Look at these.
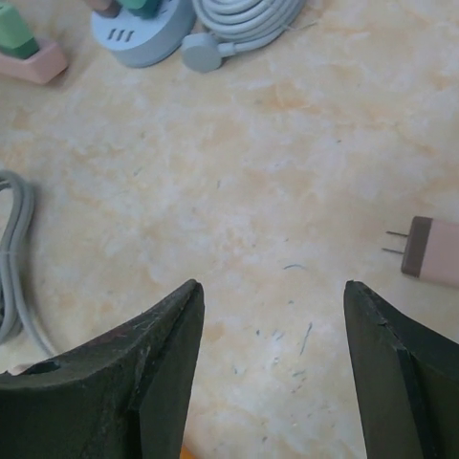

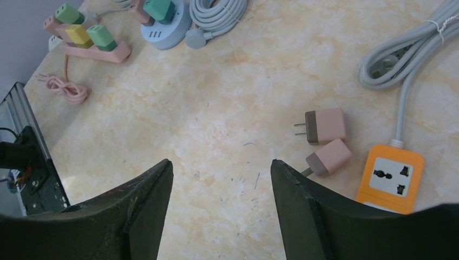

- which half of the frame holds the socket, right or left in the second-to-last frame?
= left
